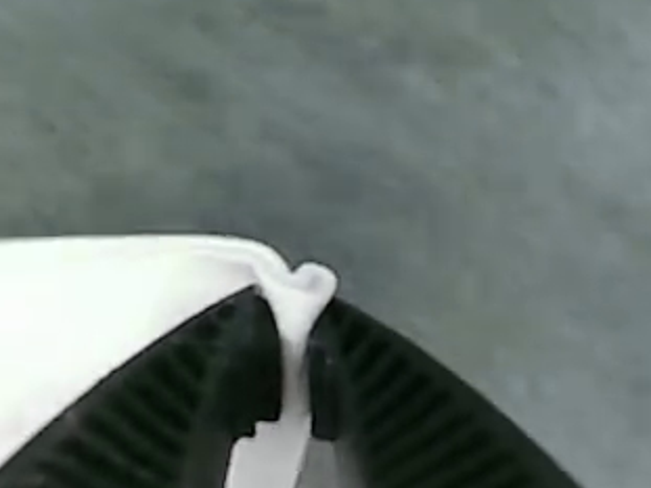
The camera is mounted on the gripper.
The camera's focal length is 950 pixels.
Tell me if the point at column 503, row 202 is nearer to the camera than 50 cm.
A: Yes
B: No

A

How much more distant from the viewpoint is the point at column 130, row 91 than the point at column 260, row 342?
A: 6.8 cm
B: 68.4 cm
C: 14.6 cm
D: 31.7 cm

A

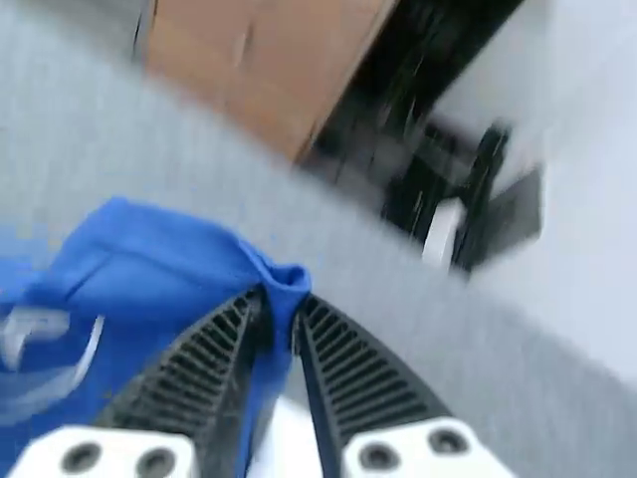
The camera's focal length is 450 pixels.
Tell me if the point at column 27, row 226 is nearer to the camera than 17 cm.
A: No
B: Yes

A

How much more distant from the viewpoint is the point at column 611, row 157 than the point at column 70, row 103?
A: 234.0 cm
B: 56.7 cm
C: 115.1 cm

B

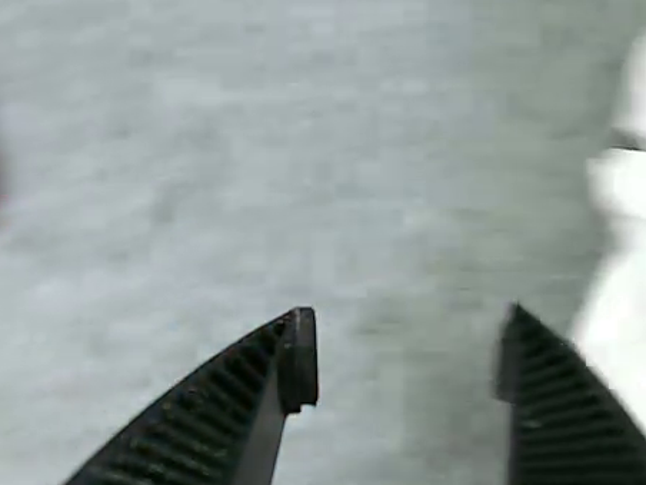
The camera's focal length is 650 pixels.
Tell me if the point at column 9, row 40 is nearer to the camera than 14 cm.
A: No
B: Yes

A

